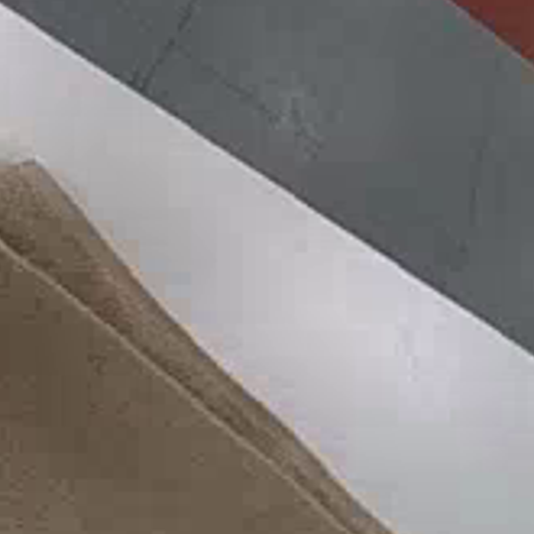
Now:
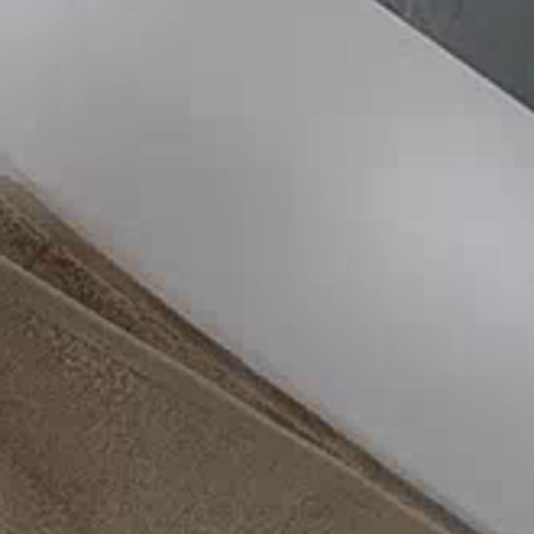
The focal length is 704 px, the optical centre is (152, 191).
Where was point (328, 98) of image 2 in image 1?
[139, 225]
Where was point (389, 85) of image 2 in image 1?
[203, 210]
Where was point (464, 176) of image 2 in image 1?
[279, 298]
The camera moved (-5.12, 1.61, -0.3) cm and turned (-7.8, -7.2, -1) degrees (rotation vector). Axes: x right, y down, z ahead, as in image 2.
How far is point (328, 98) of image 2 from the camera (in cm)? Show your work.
Match in image 1: (139, 225)
Lens distortion: small
Without the rotation = (139, 225) rotated by (7.8, 7.2, 1) degrees = (228, 129)
Shift in x = 228 - 328 = -100 px
Pixels from centre = 228 - 152 = 76 px
Depth = (focal length * move right - pixels from centre * move ahead) / shift = (704 * (-5.12) - 76 * (-0.3)) / (-100) = (-3604.48 - (-22.8)) / (-100) = -3581.68 / (-100) = 35.8 cm
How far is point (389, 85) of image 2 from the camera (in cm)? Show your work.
Match in image 1: (203, 210)
Lens distortion: small
Without the rotation = (203, 210) rotated by (7.8, 7.2, 1) degrees = (294, 115)
Shift in x = 294 - 389 = -95 px
Pixels from centre = 294 - 152 = 142 px
Depth = (focal length * move right - pixels from centre * move ahead) / shift = (704 * (-5.12) - 142 * (-0.3)) / (-95) = (-3604.48 - (-42.6)) / (-95) = -3561.88 / (-95) = 37.5 cm
